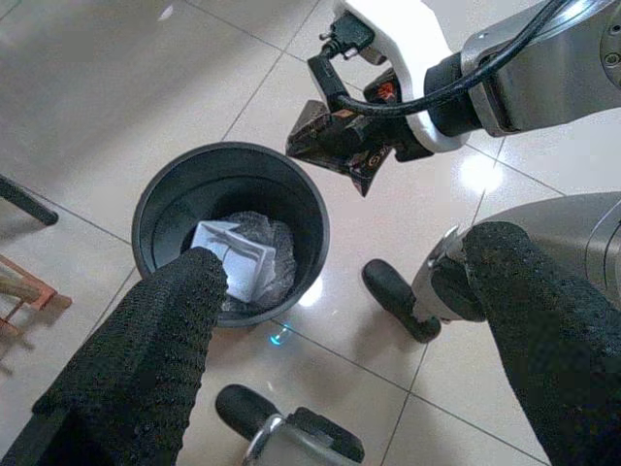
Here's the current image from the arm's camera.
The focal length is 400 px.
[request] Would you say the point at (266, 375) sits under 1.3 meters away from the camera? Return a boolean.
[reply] true
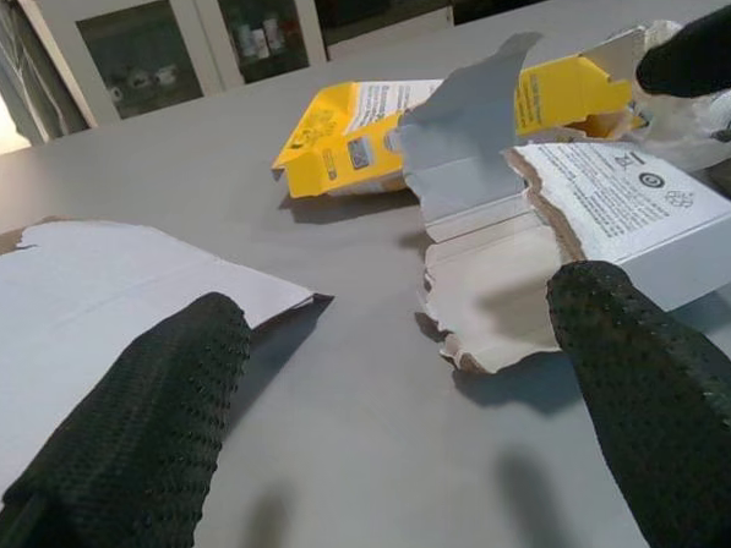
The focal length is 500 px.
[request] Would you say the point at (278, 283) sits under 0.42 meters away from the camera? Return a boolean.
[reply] true
